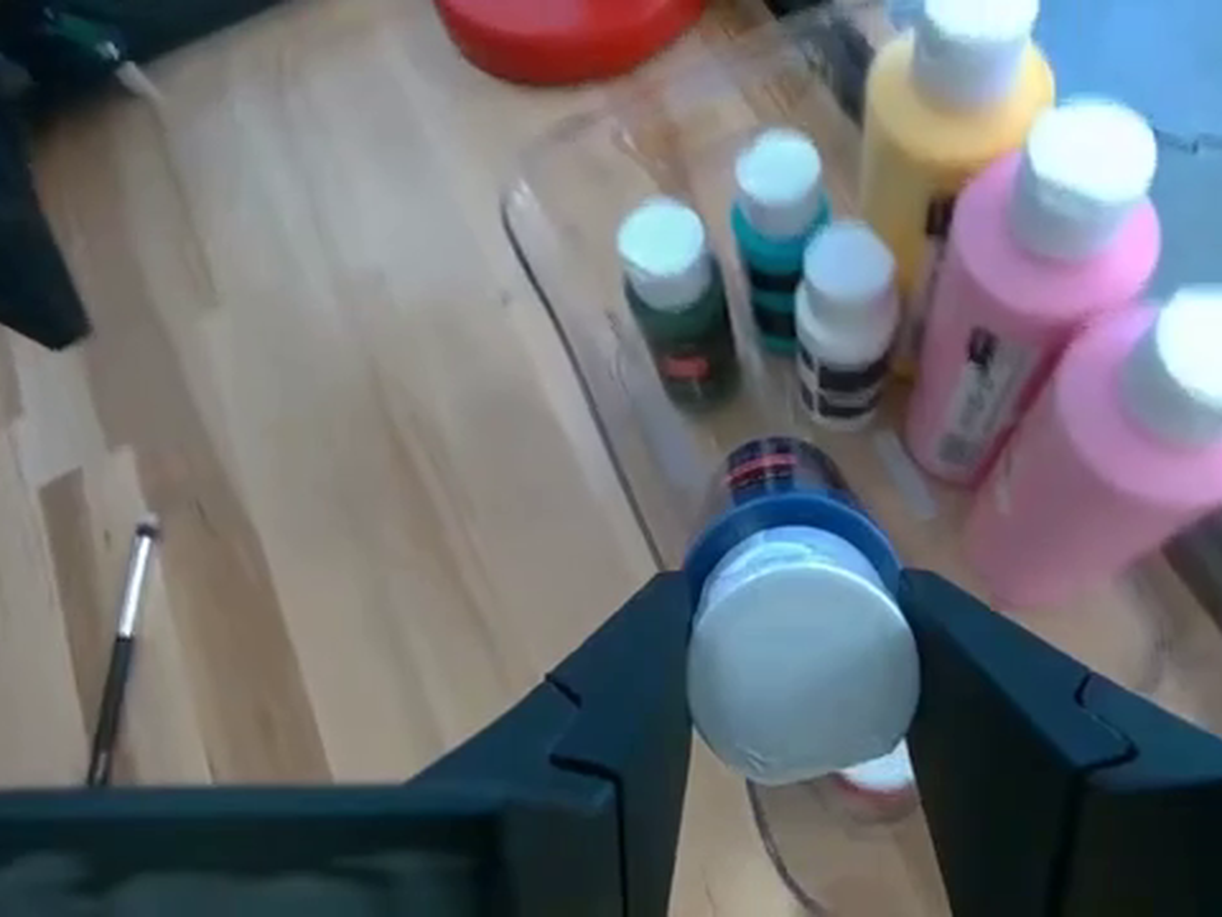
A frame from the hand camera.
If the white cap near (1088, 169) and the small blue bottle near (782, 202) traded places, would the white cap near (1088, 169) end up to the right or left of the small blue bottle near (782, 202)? left
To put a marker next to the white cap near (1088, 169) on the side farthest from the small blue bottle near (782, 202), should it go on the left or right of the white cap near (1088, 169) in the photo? right
